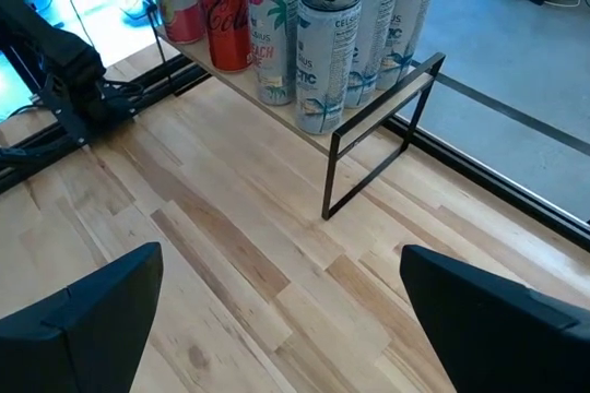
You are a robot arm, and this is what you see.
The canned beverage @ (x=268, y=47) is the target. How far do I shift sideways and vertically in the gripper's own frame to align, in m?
right by 0.001 and up by 0.073

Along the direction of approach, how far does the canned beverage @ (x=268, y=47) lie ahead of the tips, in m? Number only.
0.333

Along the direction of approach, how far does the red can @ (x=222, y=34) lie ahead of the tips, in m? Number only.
0.407

